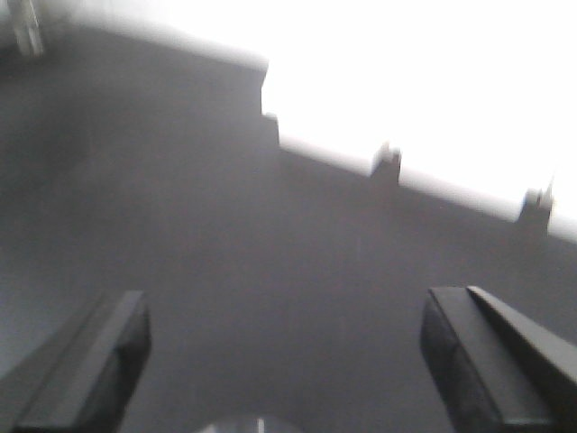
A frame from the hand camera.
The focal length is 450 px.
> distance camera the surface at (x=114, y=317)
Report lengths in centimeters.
9.5 centimeters
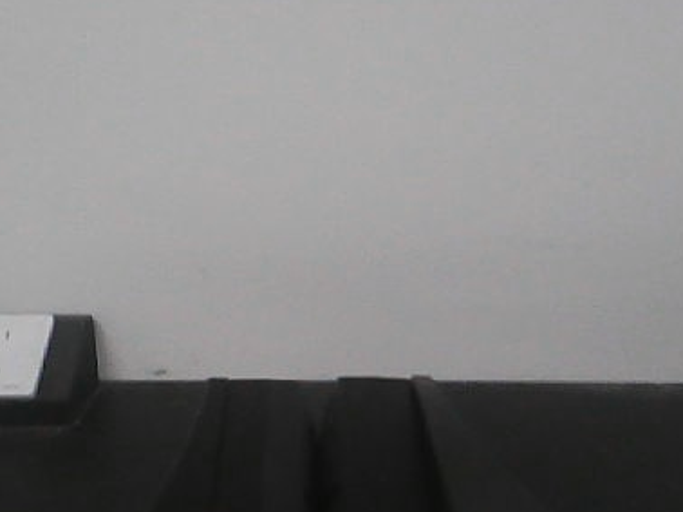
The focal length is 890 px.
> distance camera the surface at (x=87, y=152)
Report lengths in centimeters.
76.6 centimeters
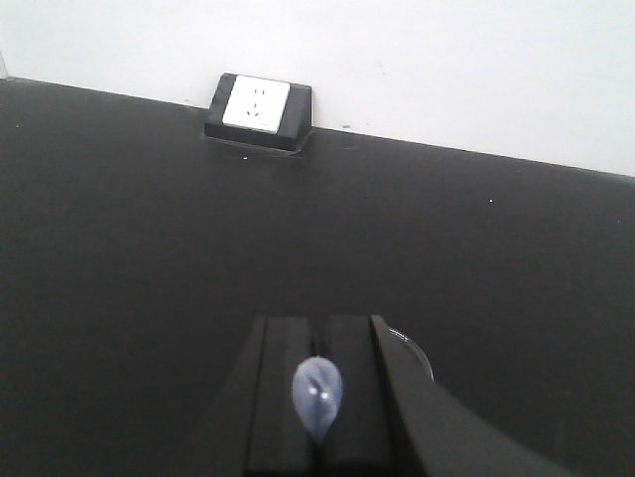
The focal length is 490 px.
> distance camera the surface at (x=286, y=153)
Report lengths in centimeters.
70.6 centimeters
